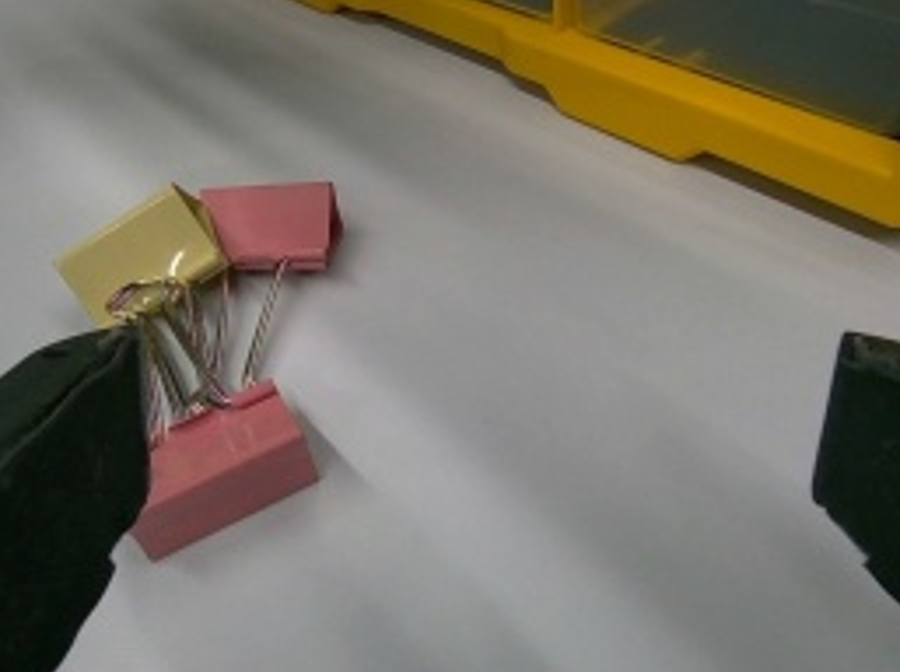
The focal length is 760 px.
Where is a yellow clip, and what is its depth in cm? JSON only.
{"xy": [155, 246], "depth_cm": 21.3}
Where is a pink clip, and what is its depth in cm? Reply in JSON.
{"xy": [274, 222], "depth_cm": 22.5}
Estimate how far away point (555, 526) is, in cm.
16.4
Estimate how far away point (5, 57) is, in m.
0.372
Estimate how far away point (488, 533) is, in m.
0.165
